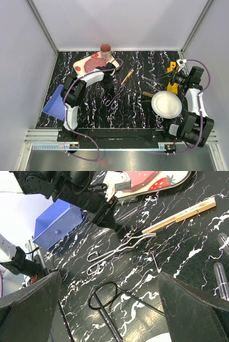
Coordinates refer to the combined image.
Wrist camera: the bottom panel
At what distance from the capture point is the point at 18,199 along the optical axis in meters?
0.791

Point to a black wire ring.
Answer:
(109, 299)

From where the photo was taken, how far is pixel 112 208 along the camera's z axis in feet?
1.459

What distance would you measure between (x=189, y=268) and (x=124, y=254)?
0.178 m

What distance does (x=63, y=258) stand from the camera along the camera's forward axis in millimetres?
635

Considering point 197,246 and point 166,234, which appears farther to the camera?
point 166,234

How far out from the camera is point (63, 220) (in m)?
0.650

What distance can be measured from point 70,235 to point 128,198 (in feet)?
0.912

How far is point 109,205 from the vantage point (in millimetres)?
429

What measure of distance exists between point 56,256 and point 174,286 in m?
0.624

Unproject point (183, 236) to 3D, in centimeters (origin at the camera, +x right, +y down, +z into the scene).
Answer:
(15.6, -4.6, 38.3)

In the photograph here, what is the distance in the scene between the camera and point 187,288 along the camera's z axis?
0.334 ft

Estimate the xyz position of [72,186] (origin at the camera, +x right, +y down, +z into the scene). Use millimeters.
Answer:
(-94, -159, 370)

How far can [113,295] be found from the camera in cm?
42.5

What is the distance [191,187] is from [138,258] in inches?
9.05

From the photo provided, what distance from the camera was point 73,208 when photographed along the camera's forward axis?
25.88 inches

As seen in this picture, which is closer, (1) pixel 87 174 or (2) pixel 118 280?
(1) pixel 87 174

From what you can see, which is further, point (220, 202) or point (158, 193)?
point (158, 193)
